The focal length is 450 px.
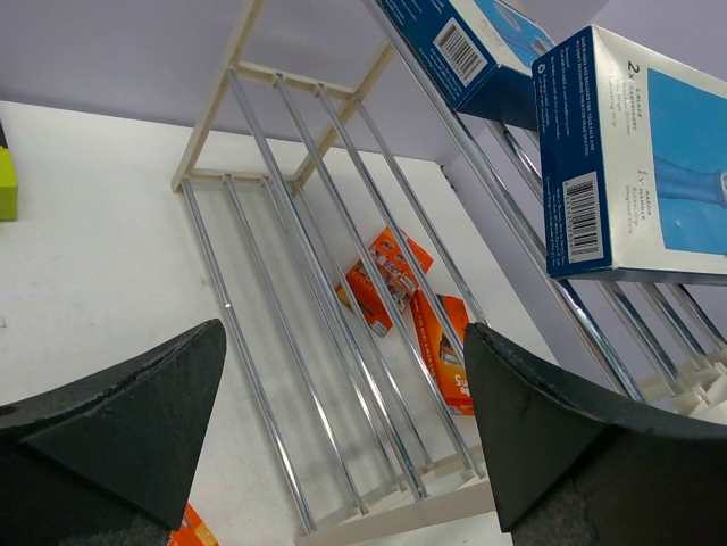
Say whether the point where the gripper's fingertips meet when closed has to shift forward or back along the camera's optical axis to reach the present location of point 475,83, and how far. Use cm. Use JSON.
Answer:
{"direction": "forward", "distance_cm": 9.3}

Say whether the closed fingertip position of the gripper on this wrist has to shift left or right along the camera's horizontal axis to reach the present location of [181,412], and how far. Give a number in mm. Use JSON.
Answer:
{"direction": "left", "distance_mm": 41}

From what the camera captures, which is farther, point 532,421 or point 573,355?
point 573,355

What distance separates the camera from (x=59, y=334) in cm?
40.7

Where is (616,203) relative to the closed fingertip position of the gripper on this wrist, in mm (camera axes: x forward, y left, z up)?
(52, -121, 51)

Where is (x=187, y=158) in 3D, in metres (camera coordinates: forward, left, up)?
(0.528, 0.206, 0.142)

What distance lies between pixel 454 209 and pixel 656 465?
94.5 cm

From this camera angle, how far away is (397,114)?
2.730ft

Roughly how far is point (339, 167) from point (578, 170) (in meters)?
0.62

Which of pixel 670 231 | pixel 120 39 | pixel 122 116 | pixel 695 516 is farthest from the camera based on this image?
pixel 122 116

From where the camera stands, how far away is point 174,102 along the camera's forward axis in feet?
1.99

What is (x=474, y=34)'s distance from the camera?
0.788 ft

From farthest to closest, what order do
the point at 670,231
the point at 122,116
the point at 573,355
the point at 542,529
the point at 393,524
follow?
the point at 573,355 > the point at 122,116 > the point at 393,524 > the point at 670,231 > the point at 542,529

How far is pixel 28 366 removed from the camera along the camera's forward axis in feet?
1.25

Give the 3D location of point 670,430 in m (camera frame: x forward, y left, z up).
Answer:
(0.062, -0.044, -0.021)

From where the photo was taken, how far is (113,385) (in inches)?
3.52

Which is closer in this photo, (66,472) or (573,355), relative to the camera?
(66,472)

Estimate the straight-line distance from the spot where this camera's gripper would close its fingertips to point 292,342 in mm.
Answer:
398

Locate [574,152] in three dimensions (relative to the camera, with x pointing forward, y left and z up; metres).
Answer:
(0.212, -0.102, 0.060)

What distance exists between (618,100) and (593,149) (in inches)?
1.13

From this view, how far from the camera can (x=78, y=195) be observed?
1.614ft

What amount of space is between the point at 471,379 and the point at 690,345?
0.22 m

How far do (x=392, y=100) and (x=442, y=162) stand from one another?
29.6 centimetres

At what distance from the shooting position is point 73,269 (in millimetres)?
445

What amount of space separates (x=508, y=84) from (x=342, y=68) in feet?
1.57

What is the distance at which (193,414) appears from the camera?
12.1 cm

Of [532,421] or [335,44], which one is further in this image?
[335,44]
